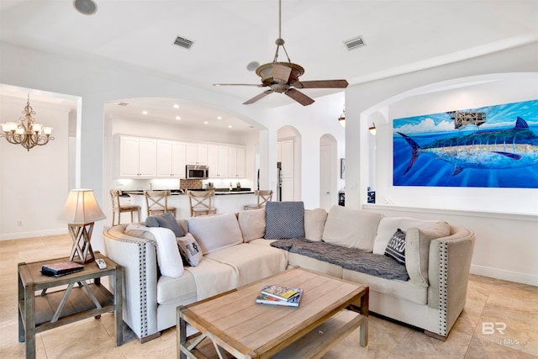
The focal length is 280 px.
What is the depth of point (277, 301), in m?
1.90
